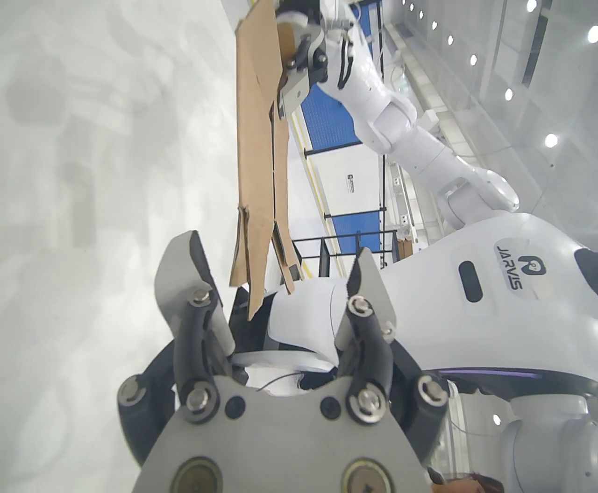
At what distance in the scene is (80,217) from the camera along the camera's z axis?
19.6 cm

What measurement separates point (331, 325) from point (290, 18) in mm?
489

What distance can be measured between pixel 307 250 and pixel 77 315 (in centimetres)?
262.4

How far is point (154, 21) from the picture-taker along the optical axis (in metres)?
0.275

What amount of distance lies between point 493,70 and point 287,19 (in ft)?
18.455

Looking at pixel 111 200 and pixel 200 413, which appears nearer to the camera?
pixel 200 413

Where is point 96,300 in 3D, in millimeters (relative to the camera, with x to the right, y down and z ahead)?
(-179, 47, 204)

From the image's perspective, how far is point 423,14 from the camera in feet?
14.741

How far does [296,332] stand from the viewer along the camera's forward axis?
52.3 centimetres

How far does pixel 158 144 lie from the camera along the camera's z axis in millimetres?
285

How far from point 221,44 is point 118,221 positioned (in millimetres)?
444

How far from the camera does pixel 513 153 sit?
3.477 m

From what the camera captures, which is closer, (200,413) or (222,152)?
(200,413)

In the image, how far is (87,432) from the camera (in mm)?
178

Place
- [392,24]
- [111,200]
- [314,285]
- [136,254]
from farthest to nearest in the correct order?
[392,24], [314,285], [136,254], [111,200]

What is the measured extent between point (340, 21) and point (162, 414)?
389 mm

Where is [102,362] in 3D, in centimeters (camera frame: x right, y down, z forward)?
(-17.4, 10.7, 20.2)

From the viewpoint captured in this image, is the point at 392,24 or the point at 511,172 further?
the point at 392,24

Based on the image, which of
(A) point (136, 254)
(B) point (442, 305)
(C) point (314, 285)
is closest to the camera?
(A) point (136, 254)

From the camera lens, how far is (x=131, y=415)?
61 mm

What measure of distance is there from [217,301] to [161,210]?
24.9 cm

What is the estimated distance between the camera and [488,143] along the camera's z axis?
391.7 centimetres

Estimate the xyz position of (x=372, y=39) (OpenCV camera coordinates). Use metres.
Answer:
(0.890, -2.154, 2.145)
